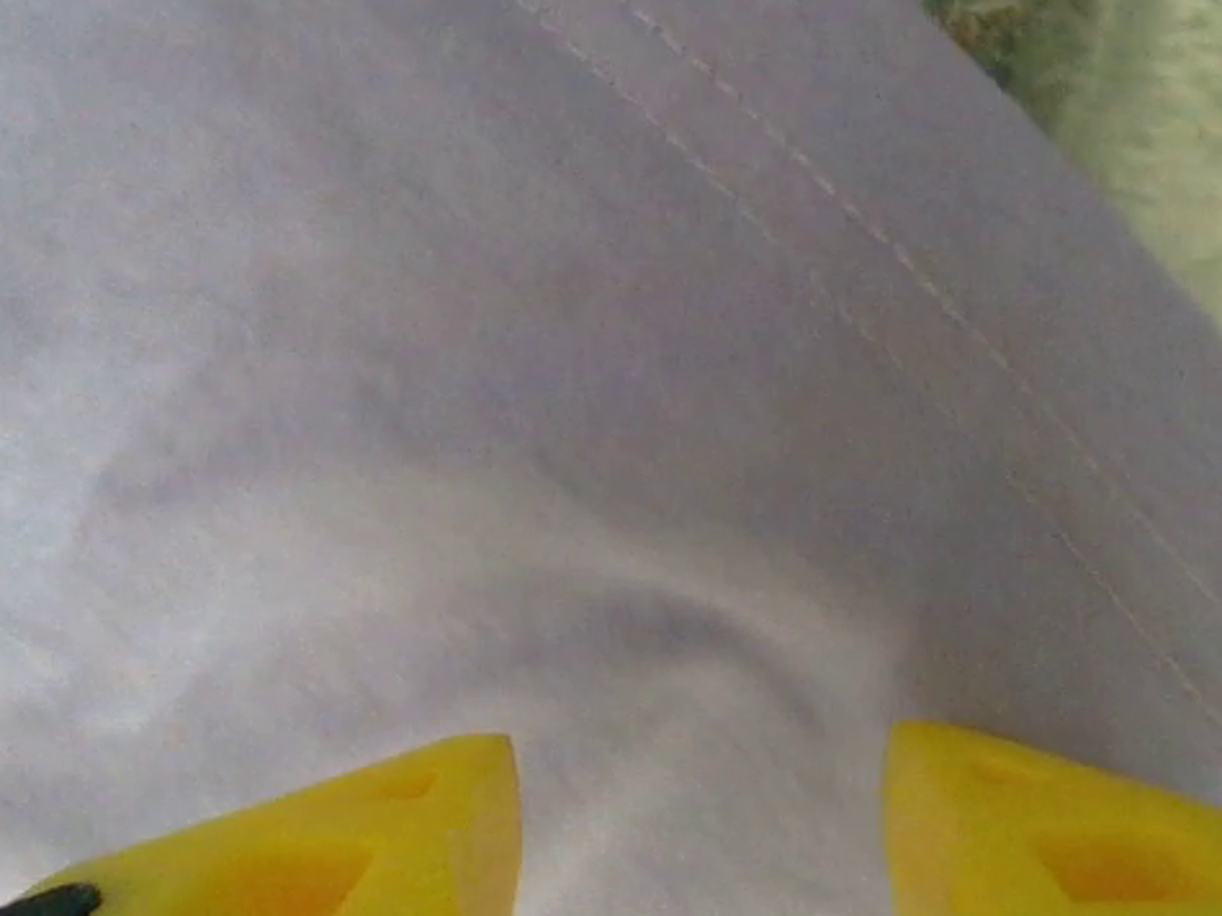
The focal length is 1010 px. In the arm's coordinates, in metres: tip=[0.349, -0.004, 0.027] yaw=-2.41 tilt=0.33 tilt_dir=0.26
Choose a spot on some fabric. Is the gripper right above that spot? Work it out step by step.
Fabric: at (508, 369)
Spot straight below the gripper: (734, 705)
Error right in the picture ≈ -0.022 m
Error up in the picture ≈ 0.036 m
Picture right, in the arm's axes = (cos(yaw), sin(yaw)) = (cos(-2.41), sin(-2.41)) = (-0.744, -0.668)
Picture up, in the arm's axes = (-sin(yaw), cos(yaw)) = (0.668, -0.744)
Move = error right × picture right + error up × picture up = -0.022 × (-0.744, -0.668) + 0.036 × (0.668, -0.744) = (0.040, -0.012) m
Target = tip + move = (0.349, -0.004) + (0.040, -0.012) = (0.389, -0.016) m
Distance to move = √(0.040² + (-0.012)²) = 0.042 m
Lined up (within 0.02 m)? 0.042 ≥ 0.02, so no
